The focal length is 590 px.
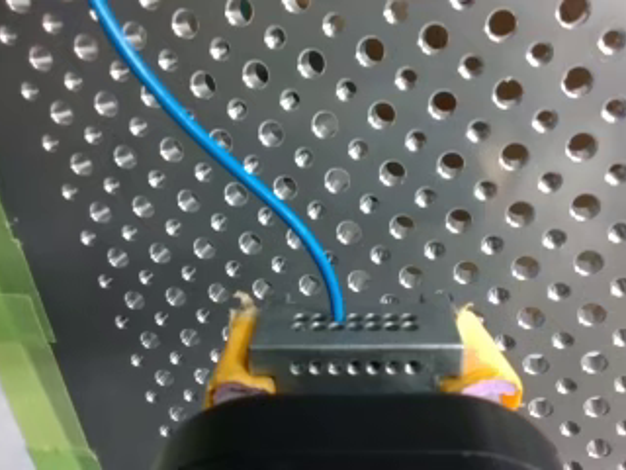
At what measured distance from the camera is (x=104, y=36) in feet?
0.694

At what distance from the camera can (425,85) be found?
0.614 ft

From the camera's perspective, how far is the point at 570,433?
224 millimetres

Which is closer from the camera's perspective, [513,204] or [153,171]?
[513,204]

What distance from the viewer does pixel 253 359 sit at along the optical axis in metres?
0.113

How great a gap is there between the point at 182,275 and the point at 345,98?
10.0 cm

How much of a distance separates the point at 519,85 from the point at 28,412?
276 mm

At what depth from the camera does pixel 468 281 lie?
0.211 m

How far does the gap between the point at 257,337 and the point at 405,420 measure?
0.043 metres

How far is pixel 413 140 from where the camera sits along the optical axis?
0.199m

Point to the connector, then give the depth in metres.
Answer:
(358, 339), 0.112 metres

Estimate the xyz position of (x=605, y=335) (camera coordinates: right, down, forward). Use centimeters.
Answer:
(10.4, 3.6, 20.3)

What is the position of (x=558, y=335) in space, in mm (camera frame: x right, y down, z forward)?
(90, 37, 211)

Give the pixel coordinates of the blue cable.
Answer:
(223,159)

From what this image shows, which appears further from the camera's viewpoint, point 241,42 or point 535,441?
point 241,42

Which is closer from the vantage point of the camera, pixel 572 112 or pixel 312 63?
pixel 572 112

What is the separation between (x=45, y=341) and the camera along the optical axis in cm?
28.0

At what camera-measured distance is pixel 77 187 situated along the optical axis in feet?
0.787
